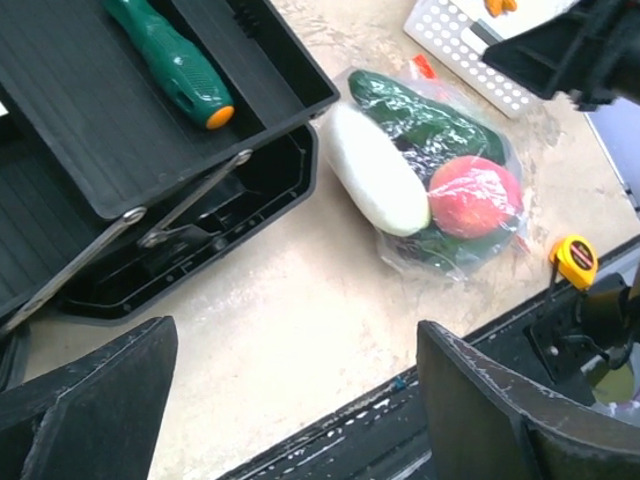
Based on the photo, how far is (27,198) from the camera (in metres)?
0.261

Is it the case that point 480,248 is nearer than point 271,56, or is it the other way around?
point 271,56

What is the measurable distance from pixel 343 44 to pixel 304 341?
34.6 centimetres

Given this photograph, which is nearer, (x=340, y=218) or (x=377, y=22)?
(x=340, y=218)

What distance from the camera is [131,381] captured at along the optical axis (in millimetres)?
113

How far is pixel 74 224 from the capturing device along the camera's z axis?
268mm

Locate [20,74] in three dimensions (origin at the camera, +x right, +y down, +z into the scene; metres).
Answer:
(-0.138, -0.076, 0.228)

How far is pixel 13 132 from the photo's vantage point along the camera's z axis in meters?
0.261

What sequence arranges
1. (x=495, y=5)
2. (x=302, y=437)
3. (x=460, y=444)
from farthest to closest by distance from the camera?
(x=495, y=5) > (x=302, y=437) > (x=460, y=444)

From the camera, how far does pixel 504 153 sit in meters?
0.432

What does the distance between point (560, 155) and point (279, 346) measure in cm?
50.2

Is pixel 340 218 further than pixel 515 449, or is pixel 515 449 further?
pixel 340 218

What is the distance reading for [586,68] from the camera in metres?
0.375

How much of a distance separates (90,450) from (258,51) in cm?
26.1

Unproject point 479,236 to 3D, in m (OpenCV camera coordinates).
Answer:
(0.133, -0.003, 0.417)

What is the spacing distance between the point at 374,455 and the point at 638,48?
375 millimetres

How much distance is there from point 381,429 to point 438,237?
0.178m

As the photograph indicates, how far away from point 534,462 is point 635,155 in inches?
33.80

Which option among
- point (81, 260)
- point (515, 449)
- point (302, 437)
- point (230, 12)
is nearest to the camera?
point (515, 449)

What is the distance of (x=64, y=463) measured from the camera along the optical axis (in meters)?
0.084

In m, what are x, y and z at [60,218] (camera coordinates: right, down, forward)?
(-0.139, -0.012, 0.265)

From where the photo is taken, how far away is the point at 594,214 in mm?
686

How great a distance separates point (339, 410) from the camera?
0.435 m
